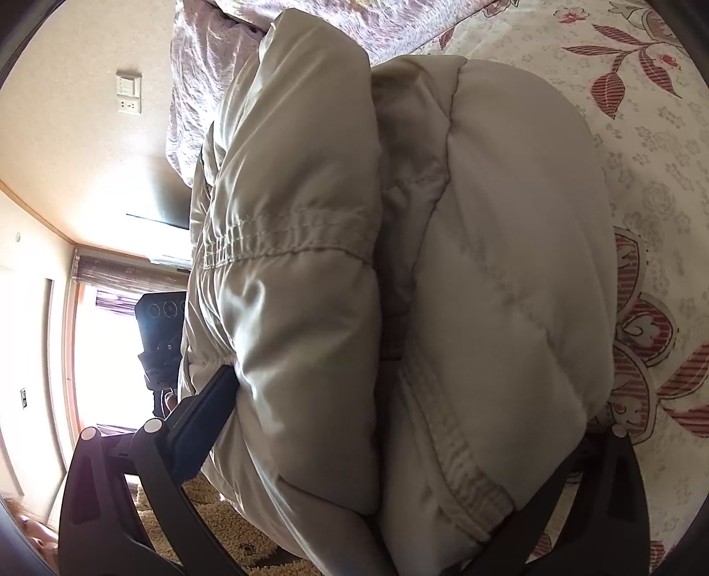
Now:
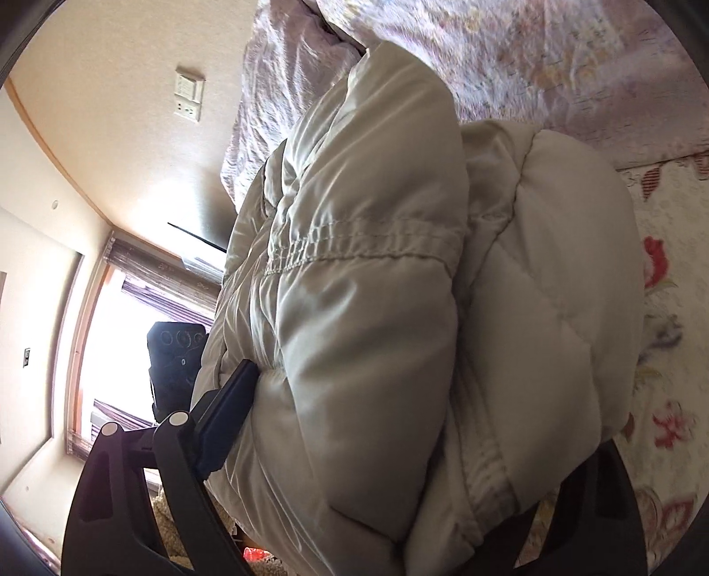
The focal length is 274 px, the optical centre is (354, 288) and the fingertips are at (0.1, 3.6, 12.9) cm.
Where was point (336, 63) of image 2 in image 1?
[233, 39]
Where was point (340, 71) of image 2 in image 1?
[237, 44]
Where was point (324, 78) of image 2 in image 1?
[227, 52]
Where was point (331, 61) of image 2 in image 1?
[230, 38]
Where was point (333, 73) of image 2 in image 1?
[233, 46]
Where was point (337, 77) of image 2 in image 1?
[236, 49]
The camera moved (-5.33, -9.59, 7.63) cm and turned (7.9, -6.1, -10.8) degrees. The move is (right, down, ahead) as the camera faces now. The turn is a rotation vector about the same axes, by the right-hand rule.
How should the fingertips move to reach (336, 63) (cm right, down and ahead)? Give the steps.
Same point in image 1: (233, 39)
Lens distortion: too large to triangulate
Depth ≈ 19.8 cm
Right of the camera ≈ -1.7 cm
Down from the camera ≈ -21.9 cm
From the fingertips = (right, down, depth) - fingertips = (-1.7, -21.9, 19.8) - (0.1, 3.6, 12.9) = (-1.8, -25.5, 6.9) cm
Would the fingertips close on that exact spot? no
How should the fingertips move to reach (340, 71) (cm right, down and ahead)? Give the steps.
Same point in image 1: (237, 44)
Lens distortion: too large to triangulate
Depth ≈ 20.3 cm
Right of the camera ≈ -1.3 cm
Down from the camera ≈ -21.1 cm
From the fingertips = (right, down, depth) - fingertips = (-1.3, -21.1, 20.3) - (0.1, 3.6, 12.9) = (-1.4, -24.7, 7.4) cm
Would the fingertips close on that exact spot? no
